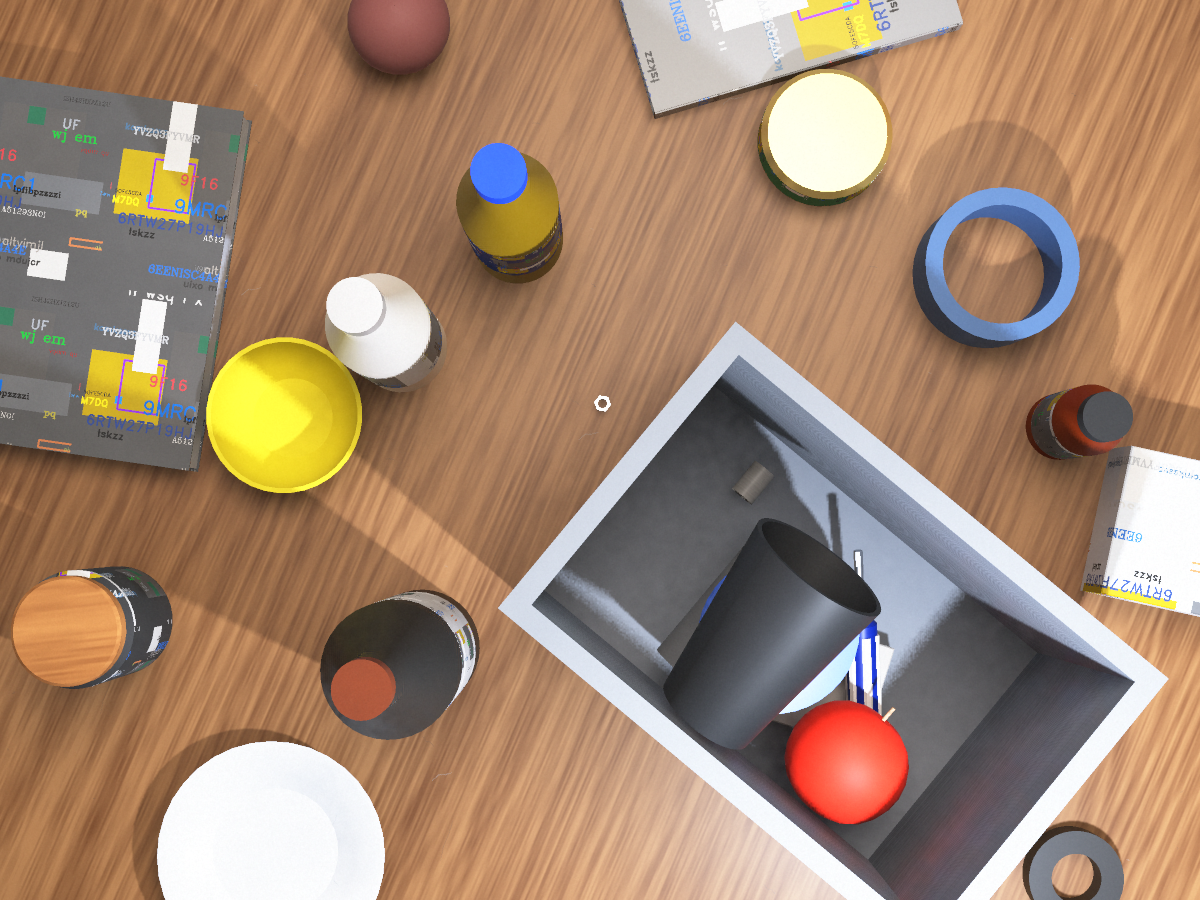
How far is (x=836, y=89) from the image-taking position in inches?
45.94

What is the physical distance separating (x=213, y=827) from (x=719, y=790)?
1.264ft

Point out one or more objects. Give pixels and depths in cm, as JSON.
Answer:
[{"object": "jar", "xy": [91, 626], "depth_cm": 106.5}, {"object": "bottle", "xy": [510, 214], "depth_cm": 101.5}]

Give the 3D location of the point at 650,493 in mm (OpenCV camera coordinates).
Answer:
(33, 29, 1189)

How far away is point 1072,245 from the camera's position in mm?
1150

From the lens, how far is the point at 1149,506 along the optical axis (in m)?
1.140

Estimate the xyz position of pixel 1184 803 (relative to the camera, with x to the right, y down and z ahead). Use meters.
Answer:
(0.382, 0.231, 1.183)

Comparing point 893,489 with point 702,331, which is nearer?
point 893,489

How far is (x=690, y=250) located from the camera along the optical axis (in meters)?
1.198

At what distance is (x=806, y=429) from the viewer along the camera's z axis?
1.043 m

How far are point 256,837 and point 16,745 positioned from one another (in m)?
0.169

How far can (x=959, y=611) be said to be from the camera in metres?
1.185

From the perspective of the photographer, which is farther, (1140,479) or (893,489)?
(1140,479)

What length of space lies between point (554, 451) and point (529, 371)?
5.5 centimetres

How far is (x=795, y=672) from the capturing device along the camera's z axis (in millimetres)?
985

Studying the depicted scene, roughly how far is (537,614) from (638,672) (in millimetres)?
192

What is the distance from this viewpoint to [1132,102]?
1202mm

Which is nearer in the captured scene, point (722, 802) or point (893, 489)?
point (893, 489)
